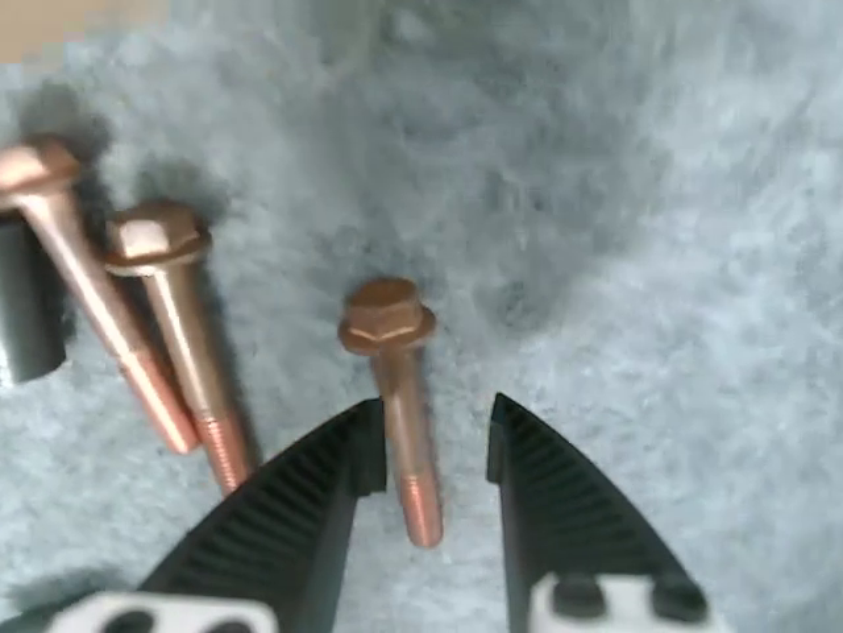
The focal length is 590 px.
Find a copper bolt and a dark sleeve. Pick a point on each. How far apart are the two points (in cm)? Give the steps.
Copper bolt: at (395, 383), depth ~ 13.1 cm
Dark sleeve: at (27, 310), depth ~ 11.9 cm
Gap across the image ~ 7.5 cm
Depth gap = 13.1 - 11.9 = 1.2 cm
Straight-line distance = sqrt(gap across the image**2 + depth gap**2) = sqrt(7.5**2 + 1.2**2) = 7.6 cm
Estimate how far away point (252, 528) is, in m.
0.092
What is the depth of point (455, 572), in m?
0.168
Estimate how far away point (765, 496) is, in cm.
15.7
